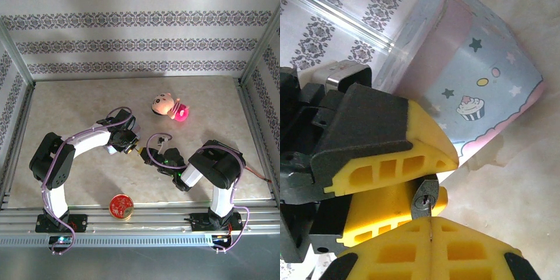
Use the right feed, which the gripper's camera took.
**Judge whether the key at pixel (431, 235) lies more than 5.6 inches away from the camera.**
No.

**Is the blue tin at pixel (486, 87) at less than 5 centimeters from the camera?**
No.

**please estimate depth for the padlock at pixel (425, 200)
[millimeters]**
~120 millimeters.

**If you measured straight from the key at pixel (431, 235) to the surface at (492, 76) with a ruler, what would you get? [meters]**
~0.088 meters.

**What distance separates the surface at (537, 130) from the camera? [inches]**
~5.4 inches.

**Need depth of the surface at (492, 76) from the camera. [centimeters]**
~12.2 centimeters.

